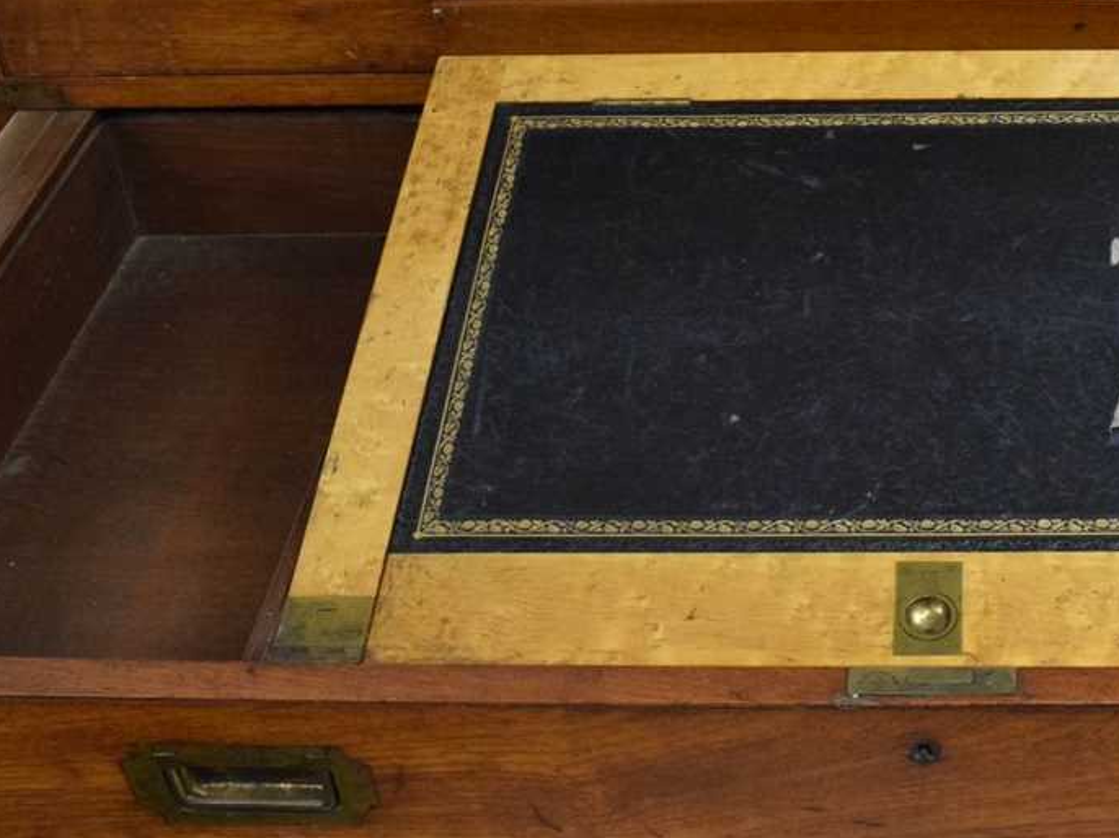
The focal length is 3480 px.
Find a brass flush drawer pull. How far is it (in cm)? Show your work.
Pixel: (248, 785)
Edges: (124, 775), (374, 791)
Span in pixels = sqrt((374 - 124)**2 + (791 - 775)**2) = 251 px
Physical span ~ 9.8 cm
Distance from the camera = focal length * physical span / span in pixels = 3480 * 9.8 / 251 = 135.9 cm
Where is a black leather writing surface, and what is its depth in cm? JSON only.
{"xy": [932, 335], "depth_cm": 147.4}
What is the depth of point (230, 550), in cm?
161.8
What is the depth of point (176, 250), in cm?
178.1
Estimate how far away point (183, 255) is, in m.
1.777
